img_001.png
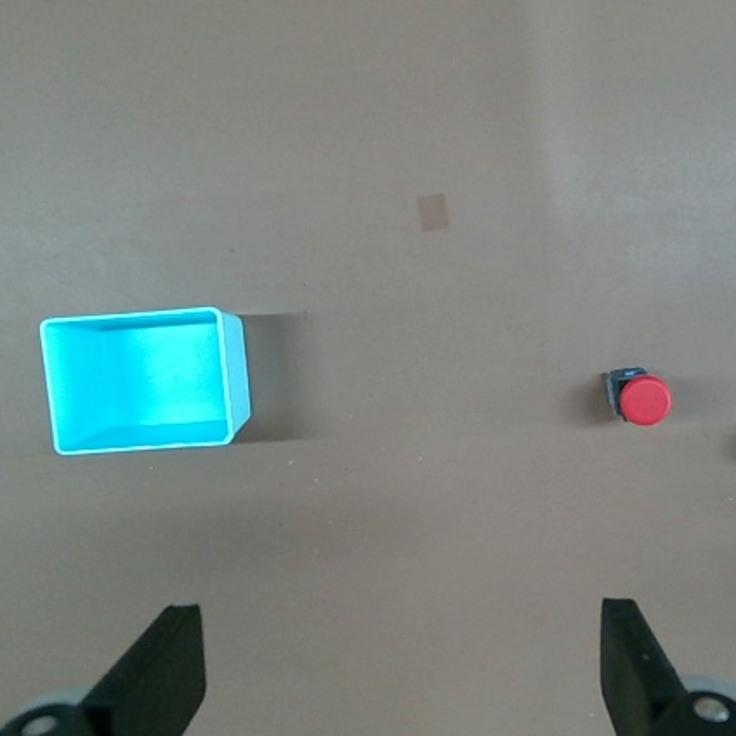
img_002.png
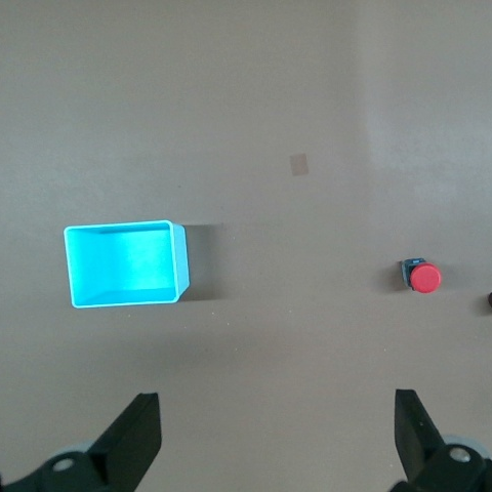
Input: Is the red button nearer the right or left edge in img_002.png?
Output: right
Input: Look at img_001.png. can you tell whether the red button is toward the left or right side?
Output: right
